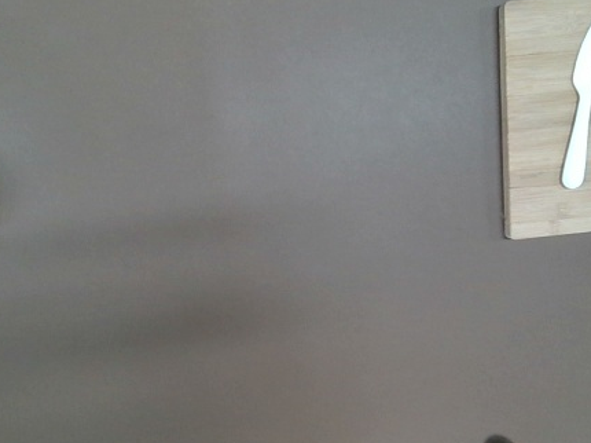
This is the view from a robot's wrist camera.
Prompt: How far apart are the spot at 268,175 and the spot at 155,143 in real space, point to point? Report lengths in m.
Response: 0.119

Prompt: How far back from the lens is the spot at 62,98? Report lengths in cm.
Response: 54.9

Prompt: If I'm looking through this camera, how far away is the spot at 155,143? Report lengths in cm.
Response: 55.6

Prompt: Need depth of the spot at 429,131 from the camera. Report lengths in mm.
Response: 561

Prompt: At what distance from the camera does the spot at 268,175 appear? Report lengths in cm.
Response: 56.3

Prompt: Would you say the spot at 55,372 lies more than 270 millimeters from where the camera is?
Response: Yes.

